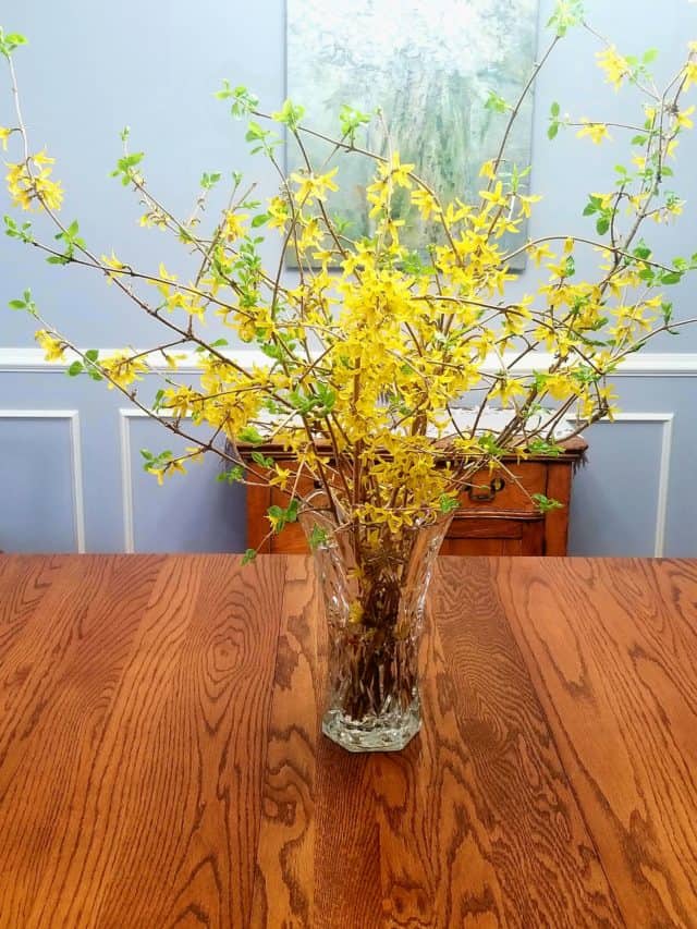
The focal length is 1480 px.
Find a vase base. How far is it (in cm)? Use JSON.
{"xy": [373, 730], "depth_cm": 174.9}
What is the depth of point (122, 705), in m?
1.824
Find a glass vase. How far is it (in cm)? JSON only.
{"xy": [373, 626], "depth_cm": 172.4}
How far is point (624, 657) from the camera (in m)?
1.921
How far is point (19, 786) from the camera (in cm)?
170.3
